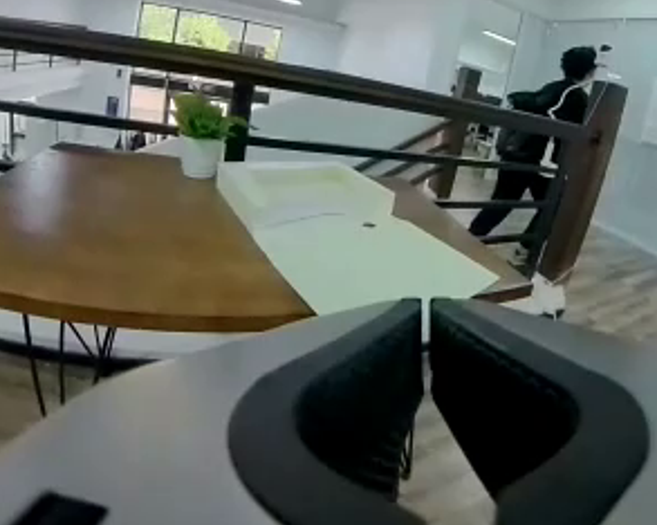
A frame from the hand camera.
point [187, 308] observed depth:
17.5 inches
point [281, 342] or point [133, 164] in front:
Point [281, 342]
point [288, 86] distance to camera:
35.5 inches
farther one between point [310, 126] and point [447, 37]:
Point [447, 37]
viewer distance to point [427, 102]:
39.0 inches
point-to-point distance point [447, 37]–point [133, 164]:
142.3 inches
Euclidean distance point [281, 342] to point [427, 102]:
43.2 inches
